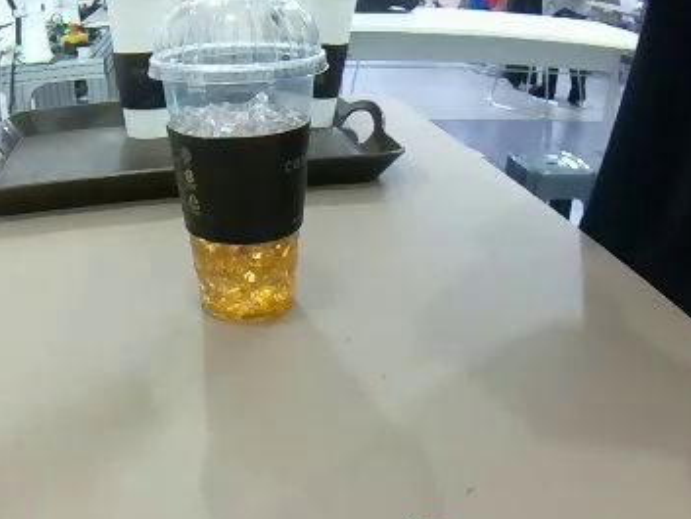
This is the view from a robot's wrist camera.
**Which is the more distant of point column 459, row 375 and point column 560, row 51?**
point column 560, row 51

**Ranking point column 588, row 232 and the black sleeve at column 233, row 183 by distance from the camera, which comes out farther?**
point column 588, row 232

**Given point column 118, row 363 and point column 490, row 474, return the one farther from the camera.**
point column 118, row 363

**What is the Euclidean distance between point column 588, row 232 and point column 560, row 51?**
around 160.1cm

